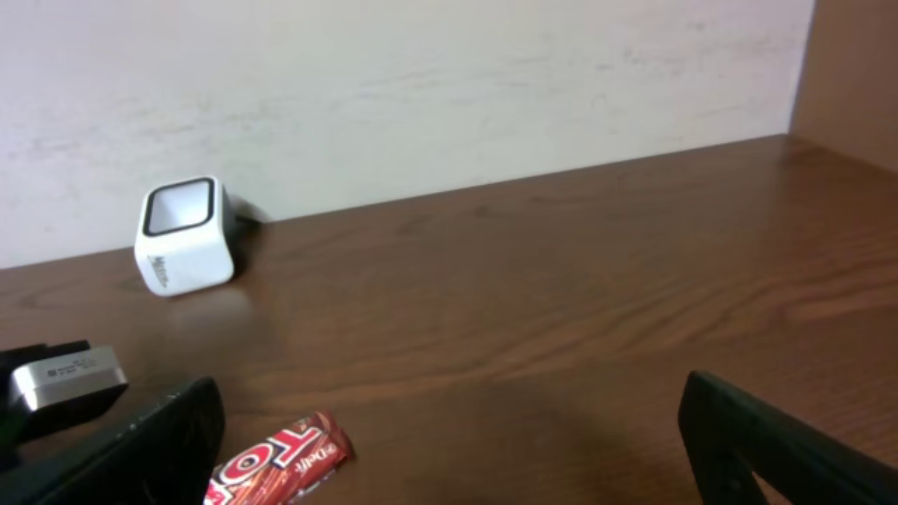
Would you say the end effector should go up or down, in its camera view, to point directly at the candy bar?
[a] up
[b] down
=> b
Quick check: fingertips to the candy bar, along the approach axis, how far?
[a] 7.2 inches
[b] 4.1 inches
=> b
I need to line up with the candy bar. How far sideways?
[a] 3.8 inches right
[b] 3.8 inches left
=> b
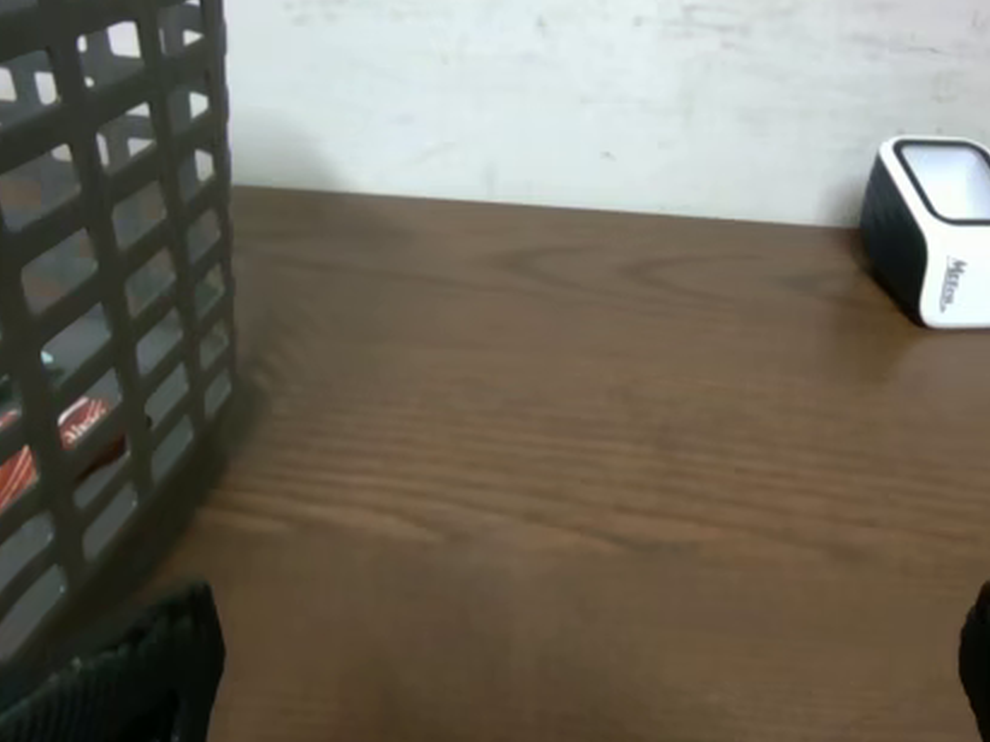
Would you say the end effector should go up or down, in its camera view, to point directly at the basket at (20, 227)?
[a] up
[b] down
=> a
Quick check: fingertips to the basket, along the approach axis, how far?
[a] 8.8 inches
[b] 1.9 inches
[c] 0.9 inches
[d] 4.1 inches
=> d
I need to line up with the basket. How far sideways?
[a] 5.2 inches right
[b] 5.2 inches left
=> b
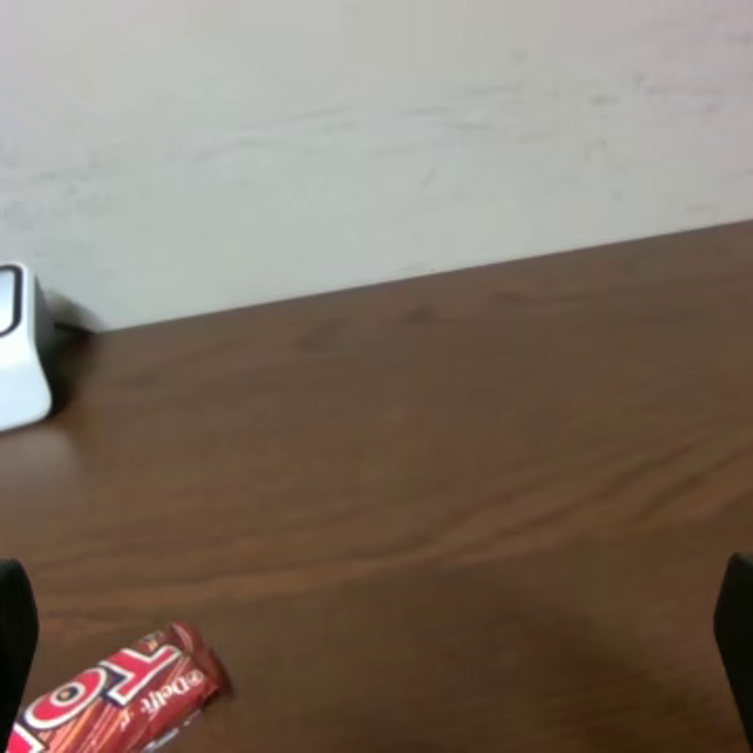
Would you say the end effector should go up or down, in its camera view, to point directly at the candy bar?
[a] up
[b] down
=> b
Quick check: fingertips to the candy bar, along the approach axis, how far?
[a] 4.0 inches
[b] 7.4 inches
=> a
I need to line up with the candy bar. How far sideways?
[a] 3.6 inches right
[b] 3.6 inches left
=> b
